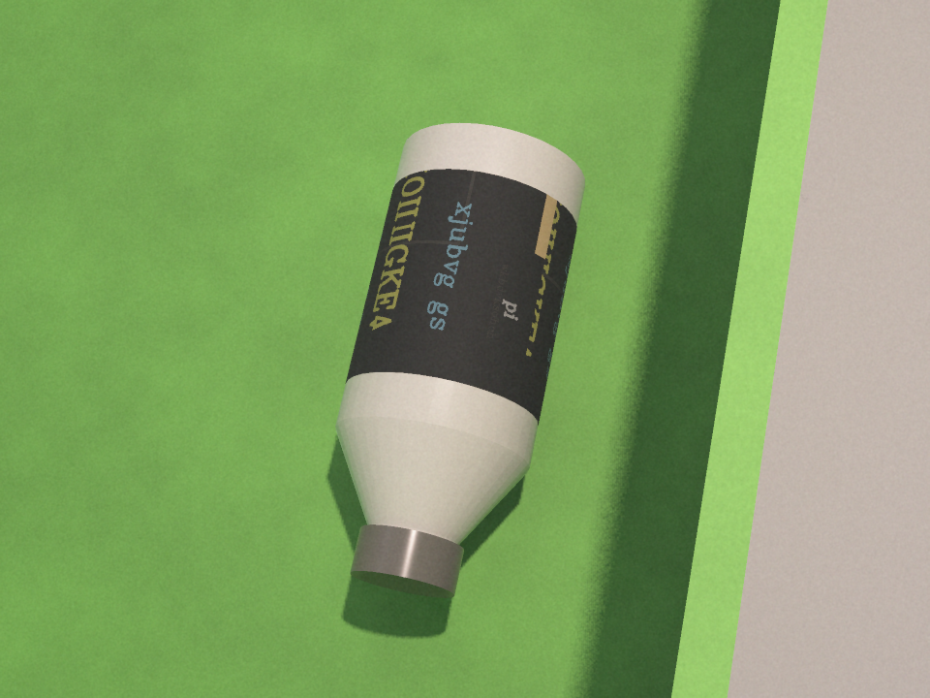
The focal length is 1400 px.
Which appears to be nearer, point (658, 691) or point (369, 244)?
point (658, 691)

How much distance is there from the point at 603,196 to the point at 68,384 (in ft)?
0.61

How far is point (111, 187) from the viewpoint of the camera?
0.48 metres

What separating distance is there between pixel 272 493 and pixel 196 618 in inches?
1.74

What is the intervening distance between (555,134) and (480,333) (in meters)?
0.11

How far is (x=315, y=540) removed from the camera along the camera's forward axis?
0.43 metres

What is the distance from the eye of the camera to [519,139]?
40.3 centimetres

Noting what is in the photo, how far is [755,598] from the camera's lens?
0.41 metres

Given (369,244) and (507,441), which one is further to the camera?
(369,244)

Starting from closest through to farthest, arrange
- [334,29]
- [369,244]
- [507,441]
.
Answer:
[507,441], [369,244], [334,29]

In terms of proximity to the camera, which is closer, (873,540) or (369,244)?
(873,540)

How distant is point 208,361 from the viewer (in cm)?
45.3

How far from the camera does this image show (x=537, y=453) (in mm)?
428

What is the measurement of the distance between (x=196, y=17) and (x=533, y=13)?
0.12 m

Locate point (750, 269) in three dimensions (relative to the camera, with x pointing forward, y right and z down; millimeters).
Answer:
(207, 42, -12)

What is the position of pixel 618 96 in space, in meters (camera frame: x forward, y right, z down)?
(0.465, 0.051, -0.084)

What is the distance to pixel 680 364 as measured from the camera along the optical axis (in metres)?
0.43

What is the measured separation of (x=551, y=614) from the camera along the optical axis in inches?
16.16

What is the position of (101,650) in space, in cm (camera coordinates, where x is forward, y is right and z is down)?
(42.6, -11.1, 9.2)

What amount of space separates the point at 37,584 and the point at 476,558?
0.453 ft

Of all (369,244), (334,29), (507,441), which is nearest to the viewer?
(507,441)

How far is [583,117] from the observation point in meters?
0.46

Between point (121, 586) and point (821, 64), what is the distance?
0.28 m
